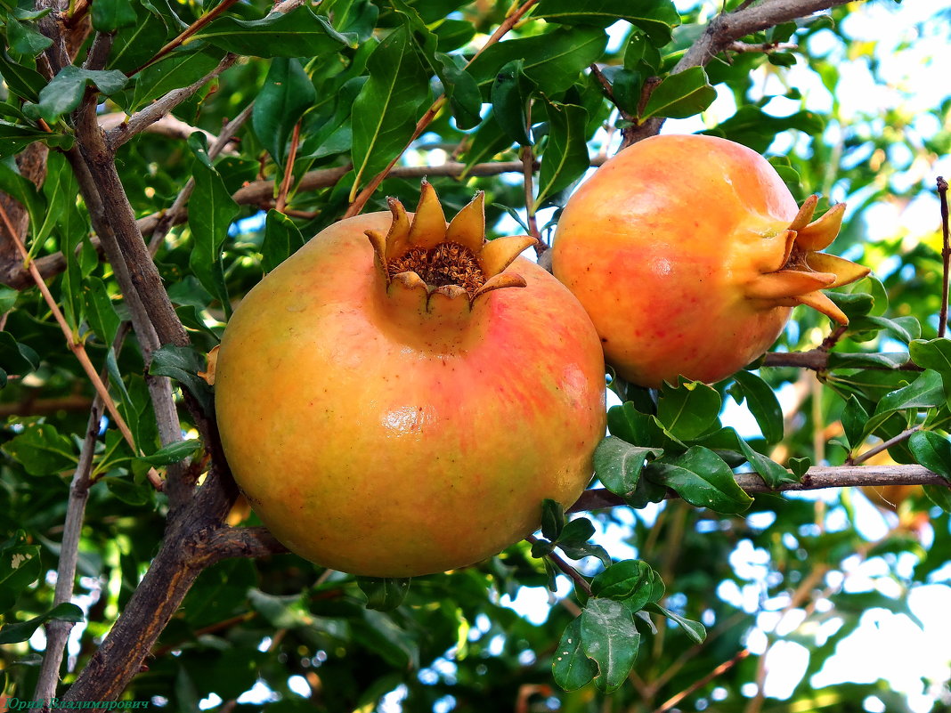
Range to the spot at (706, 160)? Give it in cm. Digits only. 39.6
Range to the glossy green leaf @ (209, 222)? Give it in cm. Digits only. 40.7
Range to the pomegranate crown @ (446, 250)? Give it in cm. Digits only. 35.7
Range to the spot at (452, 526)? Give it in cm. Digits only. 34.7
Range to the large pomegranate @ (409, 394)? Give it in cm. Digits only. 33.9
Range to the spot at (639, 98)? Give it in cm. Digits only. 43.7
